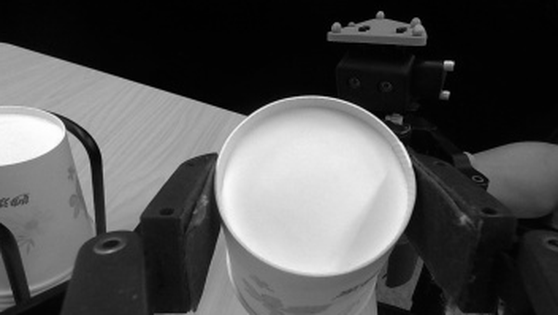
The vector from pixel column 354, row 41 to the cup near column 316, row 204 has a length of 13 cm.
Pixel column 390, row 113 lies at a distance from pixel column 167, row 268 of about 16 cm.
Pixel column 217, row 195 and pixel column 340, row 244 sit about 3 cm from each other.
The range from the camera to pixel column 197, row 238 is 8 cm.
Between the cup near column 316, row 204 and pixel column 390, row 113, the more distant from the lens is pixel column 390, row 113.
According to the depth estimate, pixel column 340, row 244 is 8 cm from the camera.
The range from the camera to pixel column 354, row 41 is 19 cm.
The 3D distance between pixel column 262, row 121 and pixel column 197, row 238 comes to 3 cm.
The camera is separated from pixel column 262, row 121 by 9 cm.
